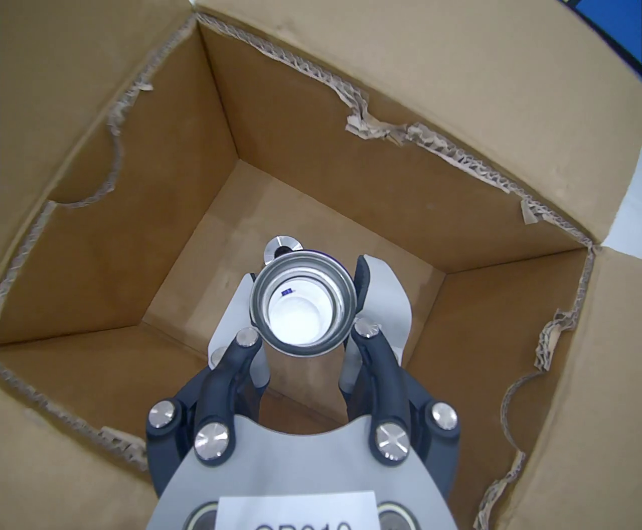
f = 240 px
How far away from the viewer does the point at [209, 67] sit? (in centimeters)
17.3 cm

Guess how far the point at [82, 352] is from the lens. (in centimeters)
16.8 cm

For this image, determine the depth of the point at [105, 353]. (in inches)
7.2 in

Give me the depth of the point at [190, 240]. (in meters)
0.275 m

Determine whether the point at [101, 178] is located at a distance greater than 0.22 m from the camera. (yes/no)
no

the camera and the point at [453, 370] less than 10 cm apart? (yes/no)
no

